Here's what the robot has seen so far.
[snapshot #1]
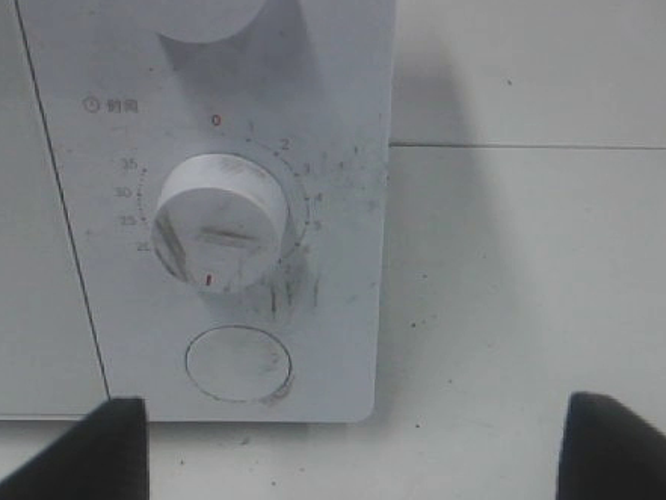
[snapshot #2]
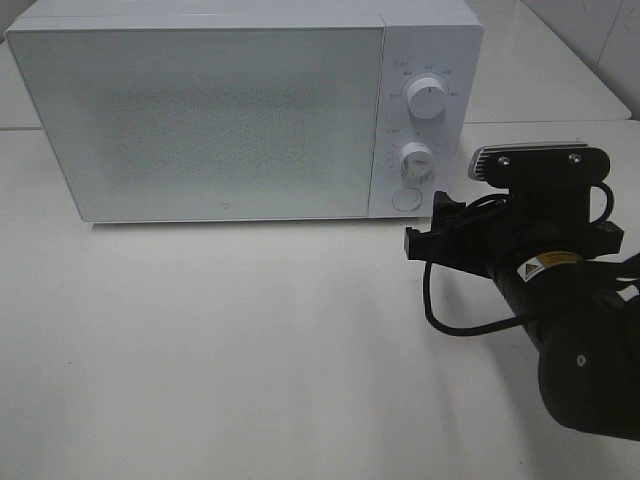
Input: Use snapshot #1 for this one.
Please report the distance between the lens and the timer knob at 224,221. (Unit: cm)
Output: 20.7 centimeters
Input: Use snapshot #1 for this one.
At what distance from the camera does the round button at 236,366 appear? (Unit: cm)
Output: 25.9 centimeters
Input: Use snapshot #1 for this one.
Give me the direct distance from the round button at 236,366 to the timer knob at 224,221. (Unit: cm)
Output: 7.0 centimeters
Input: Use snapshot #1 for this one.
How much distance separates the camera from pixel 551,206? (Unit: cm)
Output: 43.5 centimeters
